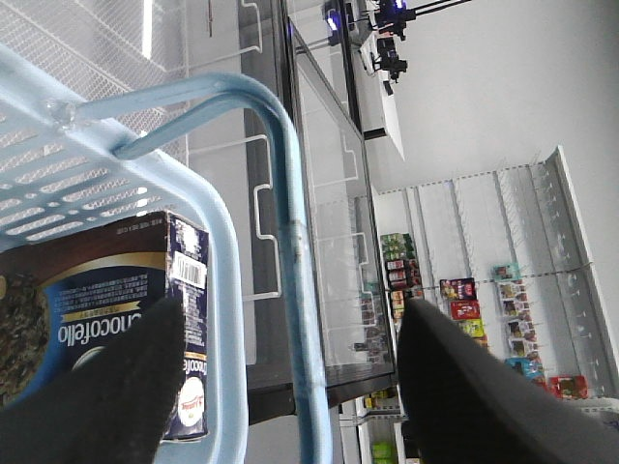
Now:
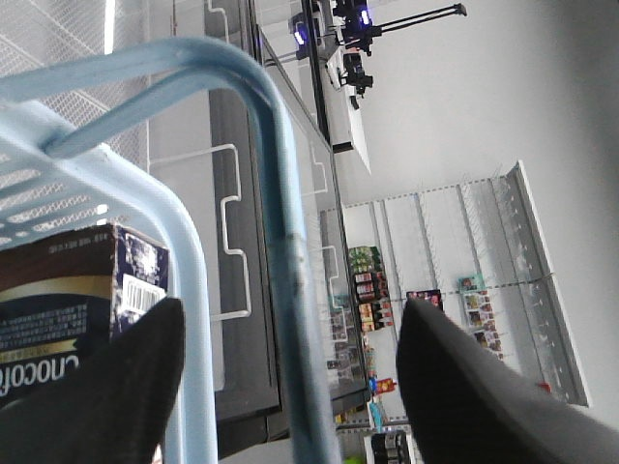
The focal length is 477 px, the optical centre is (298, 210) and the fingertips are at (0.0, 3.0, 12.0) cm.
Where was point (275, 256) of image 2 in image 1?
[281, 237]
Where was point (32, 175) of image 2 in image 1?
[103, 172]
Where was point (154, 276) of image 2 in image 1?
[197, 254]
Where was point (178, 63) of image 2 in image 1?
[215, 90]
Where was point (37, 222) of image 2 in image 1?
[104, 209]
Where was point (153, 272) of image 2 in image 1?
[196, 250]
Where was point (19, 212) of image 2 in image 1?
[93, 200]
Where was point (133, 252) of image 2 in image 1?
[181, 234]
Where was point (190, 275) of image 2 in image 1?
[225, 256]
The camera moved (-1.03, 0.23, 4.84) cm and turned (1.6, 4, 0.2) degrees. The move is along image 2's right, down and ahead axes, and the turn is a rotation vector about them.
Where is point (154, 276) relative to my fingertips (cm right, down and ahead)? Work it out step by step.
In image 1: (197, 254)
Lens distortion: small
Corrected for the turn = (197, 254) rotated by (-1.6, -4, -0.2) degrees = (161, 269)
Parallax in x = 161 - 154 = 7 px, too small to triangulate
Estimated depth ≈ 23.3 cm
Right of the camera = (x - centre x) * depth / focal length = (154 - 298) * 23.3 / 477 = -7.0 cm
Down from the camera = (y - centre y) * depth / focal length = (276 - 210) * 23.3 / 477 = 3.2 cm
Offset = (right, down, depth) - fingertips = (-7.0, 3.2, 23.3) - (0.0, 3.0, 12.0) = (-7.0, 0.2, 11.3) cm
Between the fingers? no
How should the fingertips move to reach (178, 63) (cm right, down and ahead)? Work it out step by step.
In image 1: (215, 90)
Lens distortion: small
Corrected for the turn = (215, 90) rotated by (-1.6, -4, -0.2) degrees = (180, 103)
Parallax in y = 103 - 63 = 40 px
Pixels from centre = 103 - 210 = -107 px
Depth = (focal length * move down - pixels from centre * move ahead) / parallax = (477 * 0.23 - (-107) * 4.84) / 40 = (109.71 - (-517.88)) / 40 = 627.59 / 40 = 15.7 cm
Right of the camera = (x - centre x) * depth / focal length = (178 - 298) * 15.7 / 477 = -3.9 cm
Down from the camera = (y - centre y) * depth / focal length = (63 - 210) * 15.7 / 477 = -4.8 cm
Offset = (right, down, depth) - fingertips = (-3.9, -4.8, 15.7) - (0.0, 3.0, 12.0) = (-3.9, -7.8, 3.7) cm
Between the fingers? no
